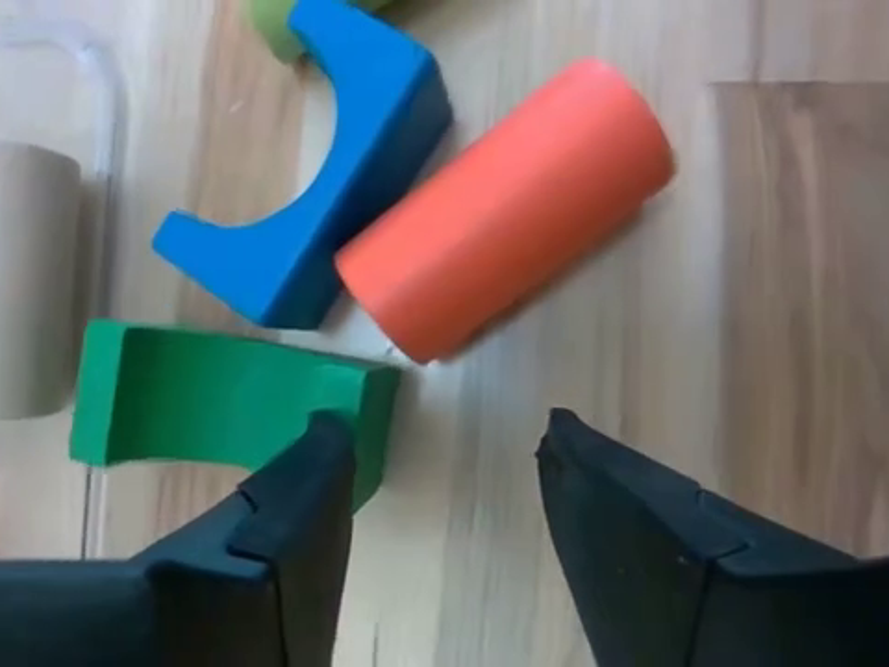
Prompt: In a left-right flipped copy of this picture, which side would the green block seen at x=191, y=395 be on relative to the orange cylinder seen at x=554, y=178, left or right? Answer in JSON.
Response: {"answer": "right"}

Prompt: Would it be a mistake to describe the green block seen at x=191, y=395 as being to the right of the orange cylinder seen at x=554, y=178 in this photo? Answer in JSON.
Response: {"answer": "yes"}

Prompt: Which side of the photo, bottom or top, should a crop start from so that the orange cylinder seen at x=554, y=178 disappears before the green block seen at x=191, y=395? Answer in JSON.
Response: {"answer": "top"}

